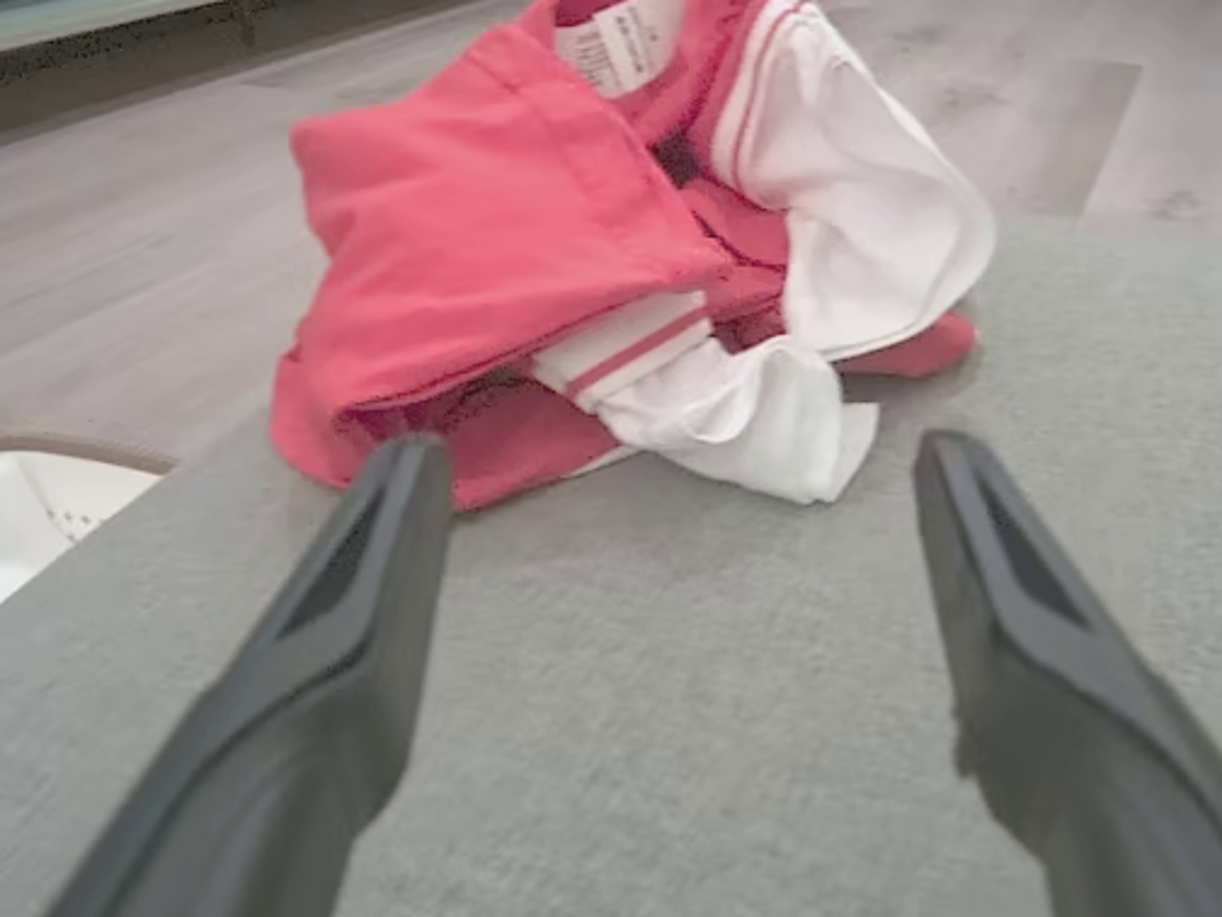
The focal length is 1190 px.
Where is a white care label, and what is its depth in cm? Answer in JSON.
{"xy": [617, 47], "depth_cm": 36.6}
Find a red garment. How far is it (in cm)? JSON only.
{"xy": [510, 217], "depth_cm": 31.8}
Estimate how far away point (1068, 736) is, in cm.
7.9
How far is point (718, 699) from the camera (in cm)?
24.4
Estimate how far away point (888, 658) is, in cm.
25.0
